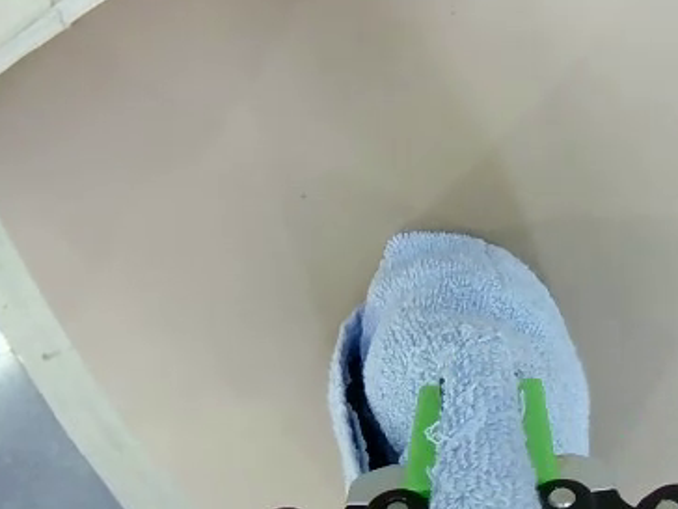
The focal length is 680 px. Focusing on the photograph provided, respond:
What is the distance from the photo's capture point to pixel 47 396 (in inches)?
63.00

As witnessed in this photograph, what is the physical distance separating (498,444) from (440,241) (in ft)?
0.422

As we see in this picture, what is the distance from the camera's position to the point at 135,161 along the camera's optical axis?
270 mm

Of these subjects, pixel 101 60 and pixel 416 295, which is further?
pixel 101 60

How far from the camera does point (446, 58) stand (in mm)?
232

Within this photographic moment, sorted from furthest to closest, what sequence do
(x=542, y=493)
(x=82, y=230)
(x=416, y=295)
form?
(x=82, y=230)
(x=416, y=295)
(x=542, y=493)

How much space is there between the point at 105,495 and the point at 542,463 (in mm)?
1865

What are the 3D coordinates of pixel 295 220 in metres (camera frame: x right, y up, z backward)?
(-0.018, 0.013, -0.268)

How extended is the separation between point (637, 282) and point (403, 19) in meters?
0.138

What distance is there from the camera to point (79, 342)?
315 millimetres

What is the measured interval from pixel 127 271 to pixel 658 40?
0.238 m

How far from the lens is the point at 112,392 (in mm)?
324

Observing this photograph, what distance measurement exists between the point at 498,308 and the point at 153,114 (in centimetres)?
16.0

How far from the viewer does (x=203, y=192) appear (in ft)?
0.886

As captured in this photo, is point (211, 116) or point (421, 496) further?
point (211, 116)

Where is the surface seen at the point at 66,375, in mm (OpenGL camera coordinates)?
(-672, -295, -1550)

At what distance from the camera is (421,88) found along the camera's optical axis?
23.8 cm

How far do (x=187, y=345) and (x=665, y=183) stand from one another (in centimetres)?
21.6

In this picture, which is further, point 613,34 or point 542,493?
point 613,34

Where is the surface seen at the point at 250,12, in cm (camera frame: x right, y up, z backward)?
(-3.4, 8.9, -23.7)

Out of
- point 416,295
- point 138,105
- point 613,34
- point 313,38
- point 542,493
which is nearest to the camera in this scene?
point 542,493

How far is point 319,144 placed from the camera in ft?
0.832

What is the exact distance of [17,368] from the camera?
1.595 m
